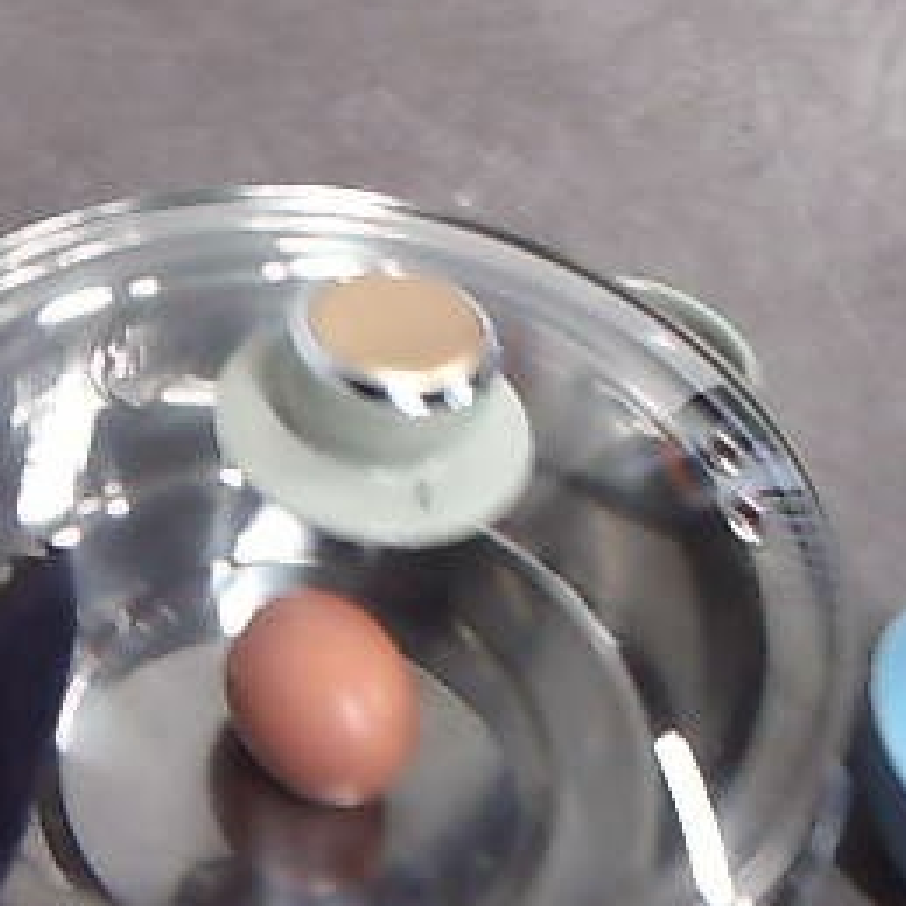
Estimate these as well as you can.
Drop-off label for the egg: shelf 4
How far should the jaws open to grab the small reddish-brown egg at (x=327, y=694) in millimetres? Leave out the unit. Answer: 52
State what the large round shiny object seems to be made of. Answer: It seems to be made of polished metal, possibly with some glass.
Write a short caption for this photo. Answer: A brown egg rests near a pale green knob-like piece on shiny, reflective cookware.
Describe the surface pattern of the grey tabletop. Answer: Faintly mottled grey
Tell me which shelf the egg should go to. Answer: The egg should go to shelf 4.
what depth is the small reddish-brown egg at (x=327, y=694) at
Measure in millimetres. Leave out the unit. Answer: 391
